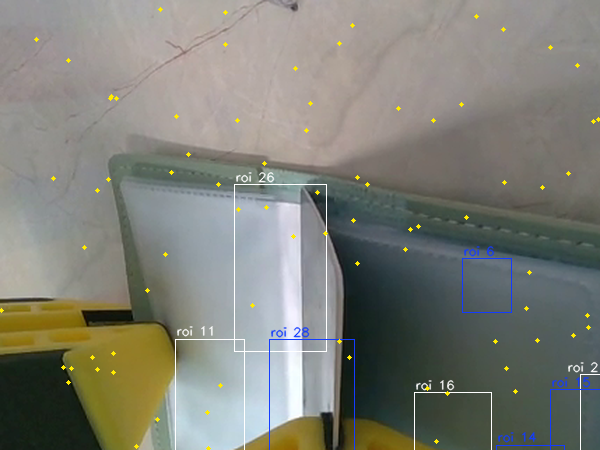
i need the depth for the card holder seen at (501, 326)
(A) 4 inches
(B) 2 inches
A
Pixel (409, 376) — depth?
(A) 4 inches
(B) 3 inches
A
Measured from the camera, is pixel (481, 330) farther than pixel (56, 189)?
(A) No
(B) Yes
A
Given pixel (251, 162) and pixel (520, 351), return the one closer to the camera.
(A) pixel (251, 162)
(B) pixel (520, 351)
B
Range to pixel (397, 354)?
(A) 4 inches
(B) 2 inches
A
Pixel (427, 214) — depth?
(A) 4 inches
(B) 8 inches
A
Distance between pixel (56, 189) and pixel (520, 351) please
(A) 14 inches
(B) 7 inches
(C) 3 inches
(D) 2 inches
B
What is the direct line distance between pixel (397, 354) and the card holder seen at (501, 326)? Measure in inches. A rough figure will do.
1 inch
